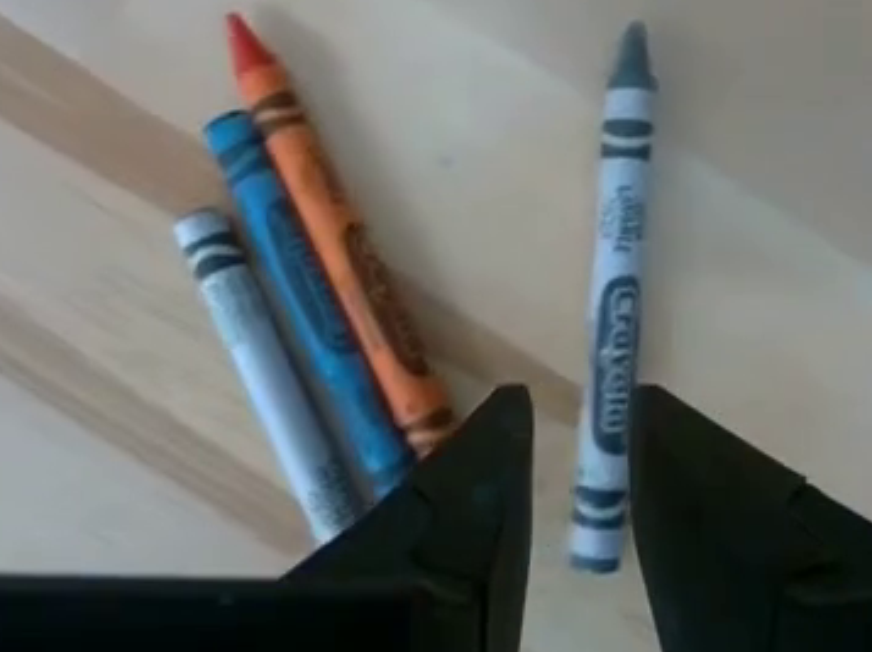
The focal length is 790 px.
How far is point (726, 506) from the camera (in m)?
0.070
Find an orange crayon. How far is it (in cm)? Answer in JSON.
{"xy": [350, 260], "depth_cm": 13.4}
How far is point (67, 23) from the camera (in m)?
0.147
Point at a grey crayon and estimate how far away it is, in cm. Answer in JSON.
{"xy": [203, 233], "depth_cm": 13.6}
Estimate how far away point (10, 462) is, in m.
0.145
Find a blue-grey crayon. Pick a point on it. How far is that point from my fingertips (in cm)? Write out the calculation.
Where the fingertips would meet: pixel (589, 426), depth ≈ 11.0 cm
Blue-grey crayon: pixel (633, 84), depth ≈ 13.3 cm
Forward = object depth - fingertip depth = 13.3 - 11.0 = 2.3 cm
Right of the fingertips ≈ 1.0 cm
Down from the fingertips ≈ -5.3 cm
Straight-line distance = √(forward² + right² + down²) = √(2.3² + 1.0² + (-5.3)²) = 5.9 cm
